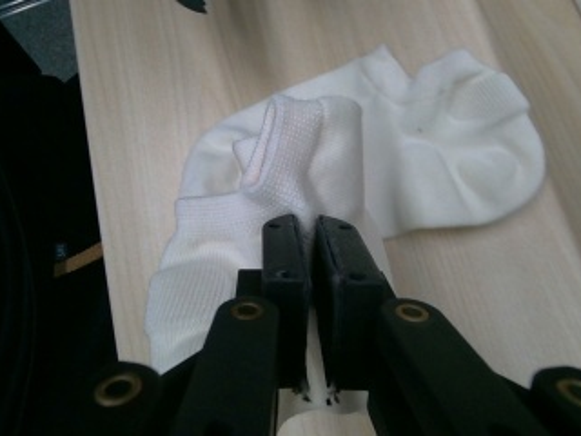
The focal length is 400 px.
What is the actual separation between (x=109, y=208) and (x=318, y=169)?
0.438 feet

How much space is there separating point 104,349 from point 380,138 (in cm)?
23.9

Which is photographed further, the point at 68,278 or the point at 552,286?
the point at 68,278

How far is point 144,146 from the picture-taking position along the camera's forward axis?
20.1 cm

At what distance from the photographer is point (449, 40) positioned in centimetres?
19.0

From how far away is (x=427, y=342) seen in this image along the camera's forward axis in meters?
0.06

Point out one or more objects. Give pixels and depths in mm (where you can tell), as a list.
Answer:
- mesh sock (264,208)
- flat sock (465,149): 175 mm

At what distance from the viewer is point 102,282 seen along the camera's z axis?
291 mm

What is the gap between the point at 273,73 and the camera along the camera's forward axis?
199 mm

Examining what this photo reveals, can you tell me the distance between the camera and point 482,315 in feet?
0.54

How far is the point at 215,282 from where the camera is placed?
9.8 cm

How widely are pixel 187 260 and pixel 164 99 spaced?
0.433 ft

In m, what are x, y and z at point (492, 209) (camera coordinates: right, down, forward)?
(0.084, -0.003, 0.169)

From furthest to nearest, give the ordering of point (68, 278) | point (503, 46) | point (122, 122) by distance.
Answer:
1. point (68, 278)
2. point (122, 122)
3. point (503, 46)

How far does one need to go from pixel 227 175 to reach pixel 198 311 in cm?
10.4

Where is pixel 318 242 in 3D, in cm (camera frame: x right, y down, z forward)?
(0.6, 0.6, 9.3)

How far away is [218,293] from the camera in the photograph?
0.317ft

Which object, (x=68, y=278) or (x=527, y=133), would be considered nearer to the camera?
(x=527, y=133)
